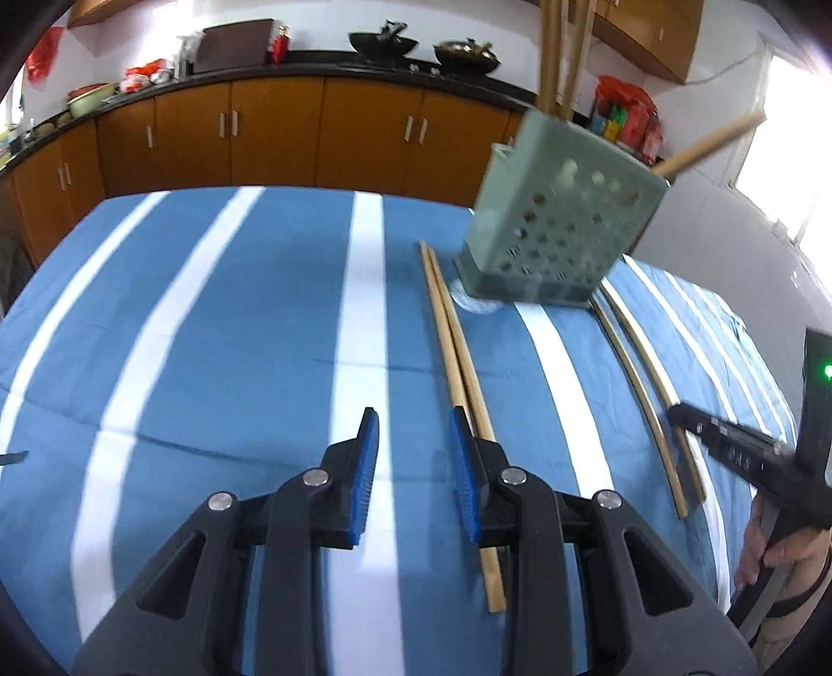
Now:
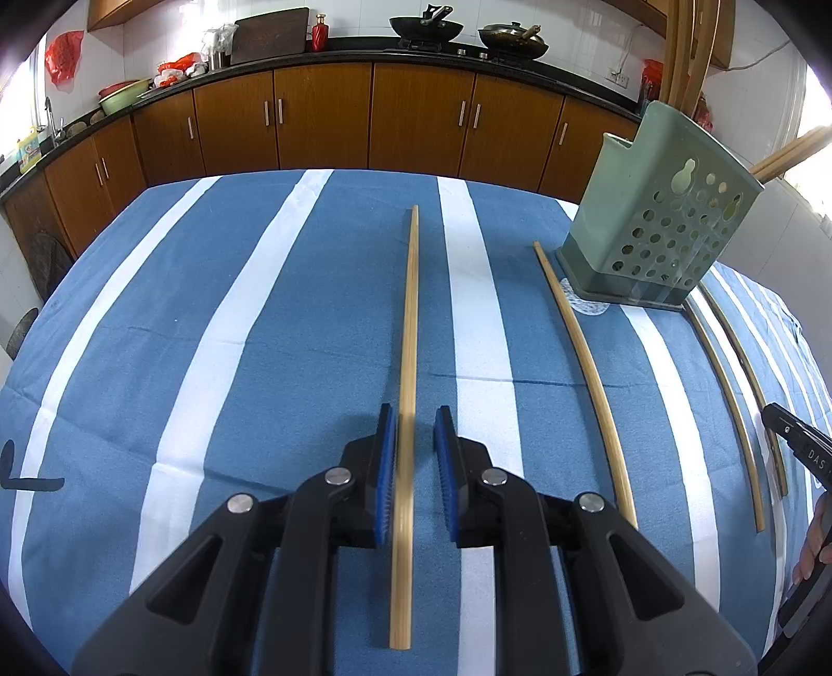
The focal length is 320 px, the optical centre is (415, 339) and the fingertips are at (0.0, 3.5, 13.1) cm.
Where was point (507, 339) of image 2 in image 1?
[388, 333]
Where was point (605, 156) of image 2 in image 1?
[493, 165]
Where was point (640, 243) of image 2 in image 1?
[526, 243]
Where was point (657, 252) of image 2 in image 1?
[547, 252]
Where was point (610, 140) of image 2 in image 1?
[495, 149]
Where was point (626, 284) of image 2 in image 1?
[518, 283]
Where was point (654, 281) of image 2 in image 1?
[548, 279]
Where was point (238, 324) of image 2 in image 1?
[170, 321]
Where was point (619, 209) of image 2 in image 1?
[501, 213]
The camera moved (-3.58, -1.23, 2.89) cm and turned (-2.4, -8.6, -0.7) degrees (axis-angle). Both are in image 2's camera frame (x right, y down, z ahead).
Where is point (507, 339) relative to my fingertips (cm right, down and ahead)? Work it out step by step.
Match in image 1: (388, 333)
Lens distortion: small
Corrected for the turn = (388, 333) rotated by (2.4, 8.6, 0.7) degrees = (436, 320)
Shift in x = 436 − 507 = -71 px
Pixels from centre = 436 − 415 = 21 px
Depth = (focal length × move right − pixels from centre × move ahead) / shift = (320 × (-3.58) − 21 × 2.89) / (-71) = (-1145.6 − 60.69) / (-71) = -1206.29 / (-71) = 17.0 cm
Right of the camera = (x − centre x) × depth / focal length = (507 − 415) × 17.0 / 320 = 4.9 cm
Down from the camera = (y − centre y) × depth / focal length = (339 − 339) × 17.0 / 320 = 0.0 cm
Offset = (right, down, depth) − fingertips = (4.9, 0.0, 17.0) − (0.0, 3.5, 13.1) = (4.9, -3.5, 3.9) cm
Would the fingertips close on that exact spot? no
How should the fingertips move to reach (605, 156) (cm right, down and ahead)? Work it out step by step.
Match in image 1: (493, 165)
Lens distortion: too large to triangulate
Depth ≈ 15.0 cm
Right of the camera ≈ 11.9 cm
Down from the camera ≈ -11.5 cm
Offset = (right, down, depth) − fingertips = (11.9, -11.5, 15.0) − (0.0, 3.5, 13.1) = (11.9, -15.0, 1.9) cm
Would the fingertips close on that exact spot? no
